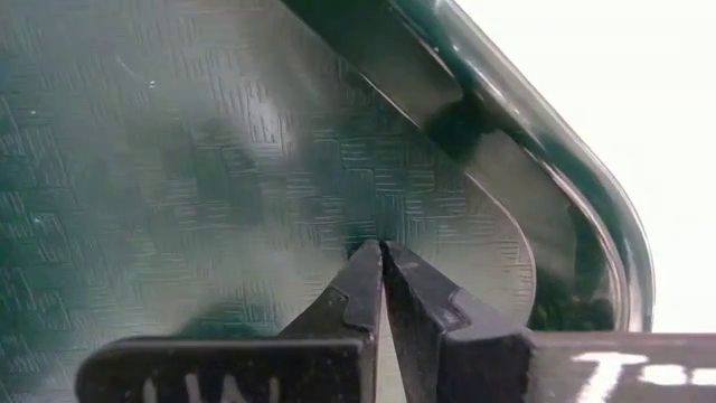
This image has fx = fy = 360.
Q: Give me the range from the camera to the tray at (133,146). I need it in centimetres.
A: 9.5
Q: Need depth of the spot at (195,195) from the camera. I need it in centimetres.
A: 10.0
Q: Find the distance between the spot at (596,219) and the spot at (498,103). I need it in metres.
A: 0.041
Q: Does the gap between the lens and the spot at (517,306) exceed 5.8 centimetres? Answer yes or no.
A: Yes.
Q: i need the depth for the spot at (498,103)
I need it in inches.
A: 3.4
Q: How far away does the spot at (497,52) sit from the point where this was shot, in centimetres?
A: 8.6
